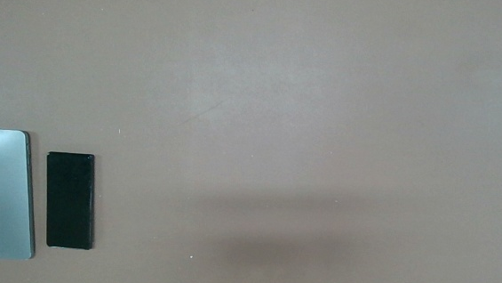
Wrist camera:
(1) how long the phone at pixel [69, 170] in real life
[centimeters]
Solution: Around 15.6 centimeters
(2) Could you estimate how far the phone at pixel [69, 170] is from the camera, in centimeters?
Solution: Around 54.9 centimeters
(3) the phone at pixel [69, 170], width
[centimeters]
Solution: Around 7.6 centimeters
